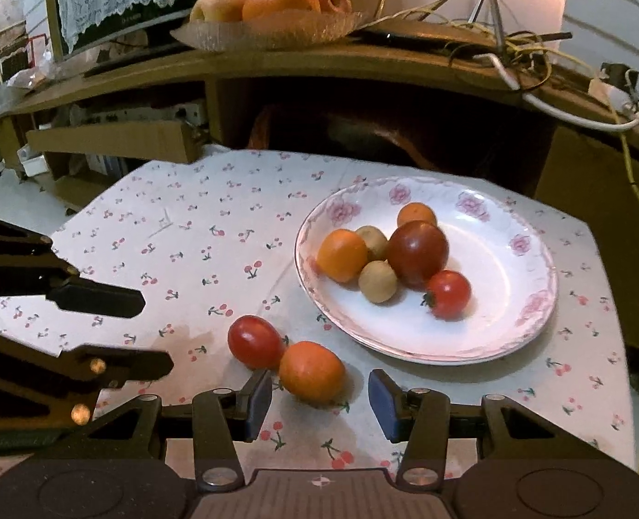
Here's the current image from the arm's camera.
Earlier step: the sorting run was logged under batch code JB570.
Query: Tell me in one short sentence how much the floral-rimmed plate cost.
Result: The photo can't tell me what the plate cost.
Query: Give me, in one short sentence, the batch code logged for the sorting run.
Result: The sorting run's batch code was JB570.
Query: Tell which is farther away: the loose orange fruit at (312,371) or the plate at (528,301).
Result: The plate
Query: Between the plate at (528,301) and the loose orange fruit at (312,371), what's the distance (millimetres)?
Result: 148mm
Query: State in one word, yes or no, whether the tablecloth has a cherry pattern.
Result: Yes
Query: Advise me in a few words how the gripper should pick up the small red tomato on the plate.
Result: Grip gently to avoid crushing it.
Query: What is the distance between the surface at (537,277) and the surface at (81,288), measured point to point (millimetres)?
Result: 275mm
